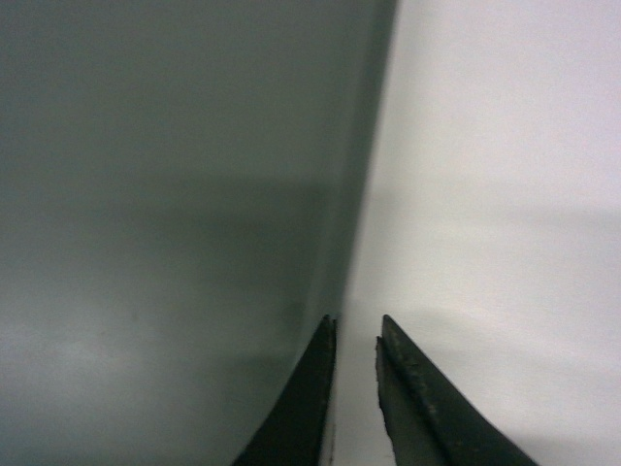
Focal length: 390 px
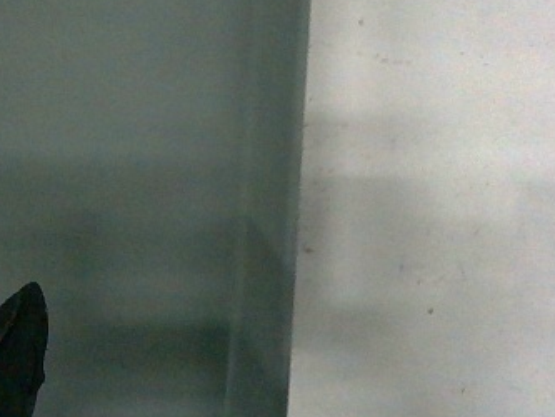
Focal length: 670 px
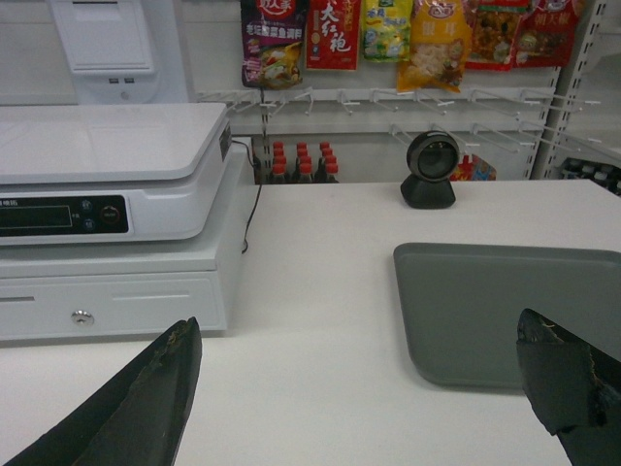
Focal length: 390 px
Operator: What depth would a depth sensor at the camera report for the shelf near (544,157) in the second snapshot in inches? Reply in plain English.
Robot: It's 5.7 inches away.
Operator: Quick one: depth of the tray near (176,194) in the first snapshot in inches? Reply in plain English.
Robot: The camera is 5.0 inches from the tray near (176,194) in the first snapshot.
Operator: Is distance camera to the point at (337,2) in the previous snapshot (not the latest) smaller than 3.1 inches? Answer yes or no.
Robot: no
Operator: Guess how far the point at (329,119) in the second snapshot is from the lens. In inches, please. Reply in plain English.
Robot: It's roughly 5.2 inches from the lens.
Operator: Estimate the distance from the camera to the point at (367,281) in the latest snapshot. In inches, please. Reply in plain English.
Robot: Somewhere near 20.5 inches.
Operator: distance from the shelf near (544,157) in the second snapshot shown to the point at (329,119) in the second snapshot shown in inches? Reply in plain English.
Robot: Roughly 1.9 inches in a straight line.
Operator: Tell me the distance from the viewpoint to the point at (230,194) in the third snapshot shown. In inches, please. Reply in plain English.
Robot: About 20.0 inches.
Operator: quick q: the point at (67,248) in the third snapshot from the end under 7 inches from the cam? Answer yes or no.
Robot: yes
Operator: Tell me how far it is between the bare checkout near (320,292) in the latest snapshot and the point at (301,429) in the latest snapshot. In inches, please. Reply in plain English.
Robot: Looks like 7.5 inches.
